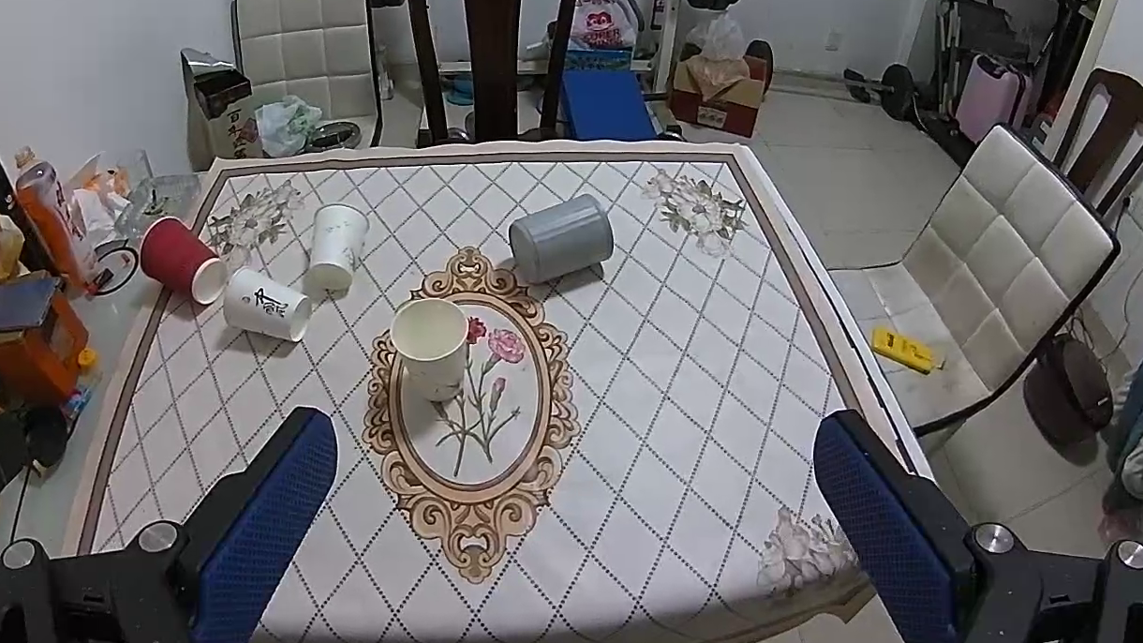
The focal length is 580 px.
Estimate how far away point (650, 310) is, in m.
0.679
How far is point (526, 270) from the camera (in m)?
0.678
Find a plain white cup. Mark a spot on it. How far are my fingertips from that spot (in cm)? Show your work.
Where the fingertips would meet: pixel (578, 405), depth ≈ 12.9 cm
Plain white cup: pixel (429, 332), depth ≈ 52.8 cm
Ahead = object depth − fingertip depth = 52.8 − 12.9 = 39.9 cm
Right of the fingertips ≈ -13.6 cm
Down from the fingertips ≈ 4.4 cm
Total distance = √(ahead² + right² + down²) = √(39.9² + (-13.6)² + 4.4²) = 42.4 cm
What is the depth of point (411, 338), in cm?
52.1
